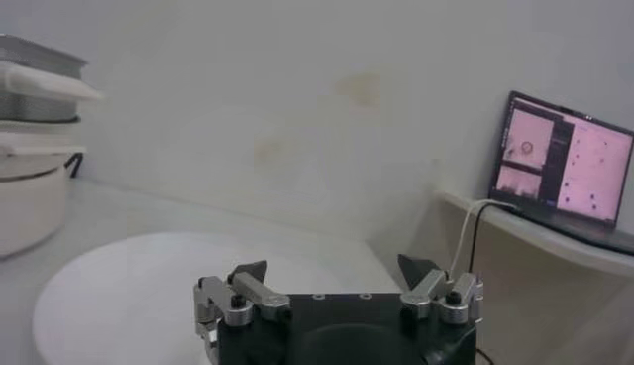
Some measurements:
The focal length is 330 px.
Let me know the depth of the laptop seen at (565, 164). 30.4 inches.
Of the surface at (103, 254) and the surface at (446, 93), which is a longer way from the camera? The surface at (446, 93).
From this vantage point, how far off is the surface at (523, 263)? 31.7 inches.
